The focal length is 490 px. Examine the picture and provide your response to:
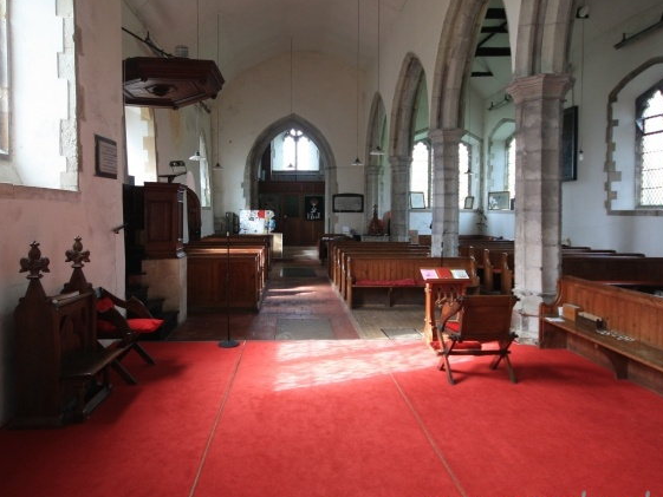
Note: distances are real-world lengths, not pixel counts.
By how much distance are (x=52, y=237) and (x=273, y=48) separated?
12.8 m

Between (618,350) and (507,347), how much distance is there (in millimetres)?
765

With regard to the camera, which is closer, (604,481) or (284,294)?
(604,481)

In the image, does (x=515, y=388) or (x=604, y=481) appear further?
(x=515, y=388)

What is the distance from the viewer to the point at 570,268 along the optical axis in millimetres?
6967

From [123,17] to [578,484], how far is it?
7806mm

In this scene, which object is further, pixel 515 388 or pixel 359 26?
pixel 359 26

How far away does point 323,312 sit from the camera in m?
6.81

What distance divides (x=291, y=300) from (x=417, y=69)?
6.12m

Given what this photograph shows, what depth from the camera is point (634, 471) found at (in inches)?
105

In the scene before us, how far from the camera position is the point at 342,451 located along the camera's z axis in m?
2.76

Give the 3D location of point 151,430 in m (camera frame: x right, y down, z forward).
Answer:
(-1.08, 1.08, 2.95)

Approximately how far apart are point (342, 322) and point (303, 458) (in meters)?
3.52

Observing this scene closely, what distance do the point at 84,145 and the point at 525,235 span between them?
435 cm

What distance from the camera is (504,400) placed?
11.7 feet

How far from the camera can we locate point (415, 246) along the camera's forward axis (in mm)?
9186

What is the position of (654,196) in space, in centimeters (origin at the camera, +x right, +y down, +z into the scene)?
(598, -99, 949)

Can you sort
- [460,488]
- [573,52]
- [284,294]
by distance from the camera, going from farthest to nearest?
[573,52] > [284,294] > [460,488]

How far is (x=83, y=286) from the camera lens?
349 cm

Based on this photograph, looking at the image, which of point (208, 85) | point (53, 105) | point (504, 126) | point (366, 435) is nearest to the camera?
point (366, 435)

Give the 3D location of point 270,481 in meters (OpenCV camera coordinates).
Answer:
(-0.31, 1.12, 2.45)

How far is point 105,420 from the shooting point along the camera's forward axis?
306 centimetres

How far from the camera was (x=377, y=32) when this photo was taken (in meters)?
12.3
